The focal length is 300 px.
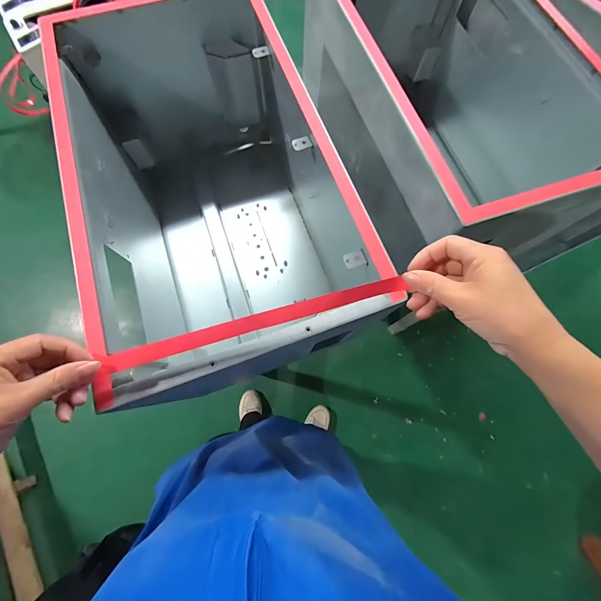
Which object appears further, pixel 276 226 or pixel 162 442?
pixel 162 442

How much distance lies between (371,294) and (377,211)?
0.957 ft

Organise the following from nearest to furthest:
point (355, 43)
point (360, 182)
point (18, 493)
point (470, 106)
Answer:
point (355, 43) → point (360, 182) → point (470, 106) → point (18, 493)

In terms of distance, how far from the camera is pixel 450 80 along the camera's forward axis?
0.643 metres

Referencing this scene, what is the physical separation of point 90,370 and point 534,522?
143.1cm

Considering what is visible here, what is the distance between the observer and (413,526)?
3.877 ft

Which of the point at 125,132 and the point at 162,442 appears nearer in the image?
the point at 125,132

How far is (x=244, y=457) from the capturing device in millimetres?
403

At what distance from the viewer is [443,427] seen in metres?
1.240

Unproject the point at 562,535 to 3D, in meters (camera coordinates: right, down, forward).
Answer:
(0.847, 0.753, 1.032)

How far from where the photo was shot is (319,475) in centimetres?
40.8

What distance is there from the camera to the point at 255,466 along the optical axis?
379 mm

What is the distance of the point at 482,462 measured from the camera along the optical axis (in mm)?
1162

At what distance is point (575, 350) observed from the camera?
0.199 meters

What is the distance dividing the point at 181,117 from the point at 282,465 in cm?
78.5

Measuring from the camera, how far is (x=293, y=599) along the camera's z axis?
200 mm

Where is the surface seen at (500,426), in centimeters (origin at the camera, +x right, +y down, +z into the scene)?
(74.7, 46.3, 116.6)

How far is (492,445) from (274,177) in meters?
1.235

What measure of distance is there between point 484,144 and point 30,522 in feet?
6.063

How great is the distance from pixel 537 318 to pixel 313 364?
3.597 ft

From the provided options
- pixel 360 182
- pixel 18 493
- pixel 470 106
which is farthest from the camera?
pixel 18 493

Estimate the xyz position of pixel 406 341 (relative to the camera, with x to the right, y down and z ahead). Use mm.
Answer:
(461, 171, 1326)

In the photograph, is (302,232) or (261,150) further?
(261,150)
